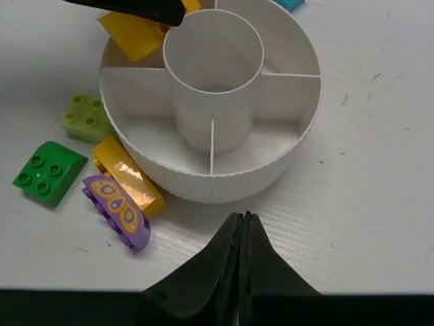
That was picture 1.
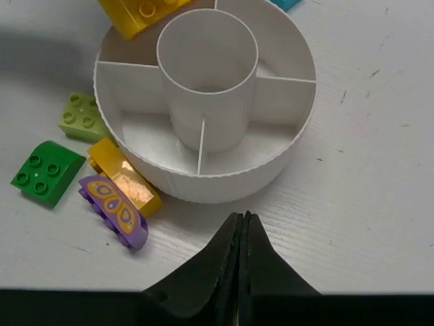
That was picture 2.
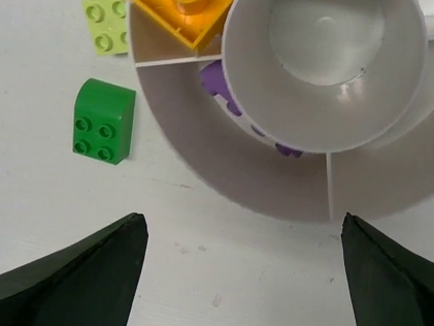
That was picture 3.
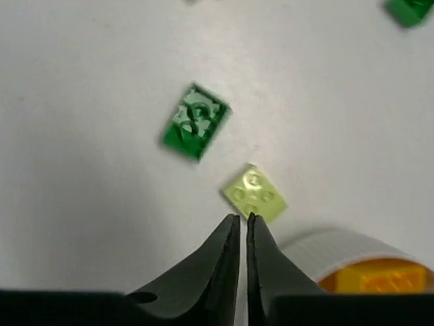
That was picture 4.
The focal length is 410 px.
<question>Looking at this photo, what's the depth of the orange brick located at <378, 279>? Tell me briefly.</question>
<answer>Looks like 236 millimeters.</answer>
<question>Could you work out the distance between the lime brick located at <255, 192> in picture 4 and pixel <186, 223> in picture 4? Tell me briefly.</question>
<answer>Looks like 60 millimeters.</answer>
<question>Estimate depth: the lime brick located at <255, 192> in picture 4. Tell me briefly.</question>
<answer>The camera is 306 millimeters from the lime brick located at <255, 192> in picture 4.</answer>
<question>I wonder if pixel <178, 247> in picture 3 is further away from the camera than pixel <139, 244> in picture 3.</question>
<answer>Yes</answer>
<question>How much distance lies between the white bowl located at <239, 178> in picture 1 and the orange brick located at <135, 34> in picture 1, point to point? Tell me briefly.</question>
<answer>About 110 millimeters, straight-line.</answer>
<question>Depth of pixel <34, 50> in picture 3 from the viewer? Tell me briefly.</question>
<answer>Somewhere near 279 millimeters.</answer>
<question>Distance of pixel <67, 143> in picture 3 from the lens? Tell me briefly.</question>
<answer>Roughly 303 millimeters.</answer>
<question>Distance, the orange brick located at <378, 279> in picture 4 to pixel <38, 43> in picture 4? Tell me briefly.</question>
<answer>Roughly 280 millimeters.</answer>
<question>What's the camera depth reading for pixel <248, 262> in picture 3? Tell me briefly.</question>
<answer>Approximately 306 millimeters.</answer>
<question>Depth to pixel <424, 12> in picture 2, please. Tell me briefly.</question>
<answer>I'd say 411 millimeters.</answer>
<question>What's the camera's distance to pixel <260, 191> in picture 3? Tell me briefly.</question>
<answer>Roughly 185 millimeters.</answer>
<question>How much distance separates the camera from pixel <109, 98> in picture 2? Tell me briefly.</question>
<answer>Roughly 289 millimeters.</answer>
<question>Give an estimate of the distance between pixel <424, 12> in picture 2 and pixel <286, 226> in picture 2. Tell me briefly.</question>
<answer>Around 279 millimeters, point to point.</answer>
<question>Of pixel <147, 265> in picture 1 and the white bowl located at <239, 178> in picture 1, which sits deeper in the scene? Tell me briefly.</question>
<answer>The farther one is pixel <147, 265> in picture 1.</answer>
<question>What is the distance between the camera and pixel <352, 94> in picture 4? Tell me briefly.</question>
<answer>It's 329 millimeters away.</answer>
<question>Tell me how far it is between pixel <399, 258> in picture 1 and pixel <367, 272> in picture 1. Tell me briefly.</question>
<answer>Around 32 millimeters.</answer>
